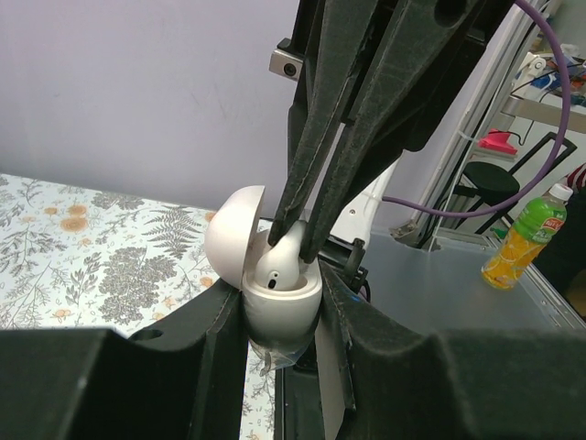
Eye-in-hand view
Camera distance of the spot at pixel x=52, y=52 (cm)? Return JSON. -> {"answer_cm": 58.9}
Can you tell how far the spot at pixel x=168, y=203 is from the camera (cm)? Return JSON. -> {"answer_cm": 69.7}
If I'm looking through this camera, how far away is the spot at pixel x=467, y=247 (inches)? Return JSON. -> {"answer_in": 32.1}
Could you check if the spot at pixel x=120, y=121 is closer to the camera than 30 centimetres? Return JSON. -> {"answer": false}
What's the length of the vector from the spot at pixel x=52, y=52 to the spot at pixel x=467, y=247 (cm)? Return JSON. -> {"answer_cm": 90.0}
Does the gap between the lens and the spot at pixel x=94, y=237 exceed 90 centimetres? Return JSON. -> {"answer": false}
